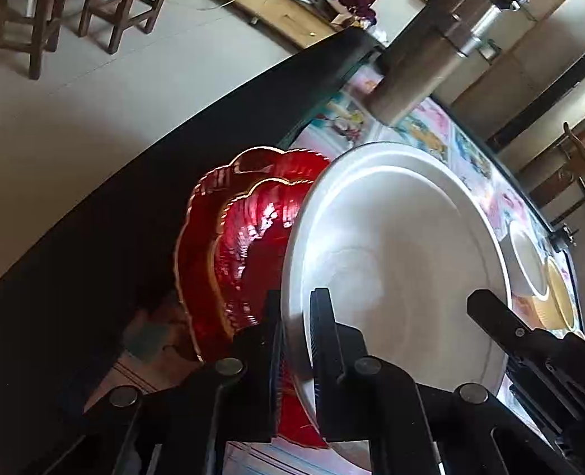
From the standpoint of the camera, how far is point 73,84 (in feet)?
3.489

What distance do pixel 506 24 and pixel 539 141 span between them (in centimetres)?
83.6

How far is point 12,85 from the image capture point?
896mm

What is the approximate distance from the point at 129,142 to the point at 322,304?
1208 mm

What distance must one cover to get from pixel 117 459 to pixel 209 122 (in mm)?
270

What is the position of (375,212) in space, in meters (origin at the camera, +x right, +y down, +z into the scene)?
(0.044, -0.013, 0.178)

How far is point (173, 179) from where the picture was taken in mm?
232

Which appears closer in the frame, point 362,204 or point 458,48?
point 362,204

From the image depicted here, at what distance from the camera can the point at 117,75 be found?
1.203 metres

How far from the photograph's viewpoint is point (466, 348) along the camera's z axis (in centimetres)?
17.8

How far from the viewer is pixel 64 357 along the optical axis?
142mm

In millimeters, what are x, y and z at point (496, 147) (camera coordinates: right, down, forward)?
(1369, -579, 1960)

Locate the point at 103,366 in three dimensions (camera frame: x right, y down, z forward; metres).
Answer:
(-0.099, 0.070, 0.153)

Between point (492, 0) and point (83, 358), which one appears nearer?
point (83, 358)

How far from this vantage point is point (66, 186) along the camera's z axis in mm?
900

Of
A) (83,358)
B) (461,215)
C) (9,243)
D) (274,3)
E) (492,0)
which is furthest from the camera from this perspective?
(274,3)

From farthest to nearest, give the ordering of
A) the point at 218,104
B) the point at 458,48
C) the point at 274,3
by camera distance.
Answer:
the point at 274,3 → the point at 458,48 → the point at 218,104

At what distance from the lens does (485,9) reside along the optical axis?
436mm

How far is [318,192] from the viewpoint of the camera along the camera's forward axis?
0.403 feet

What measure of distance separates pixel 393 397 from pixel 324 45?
56.3 centimetres

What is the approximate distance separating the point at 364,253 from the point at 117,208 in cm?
15.2

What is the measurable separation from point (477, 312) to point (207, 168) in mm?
210

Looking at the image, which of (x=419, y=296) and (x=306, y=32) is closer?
(x=419, y=296)
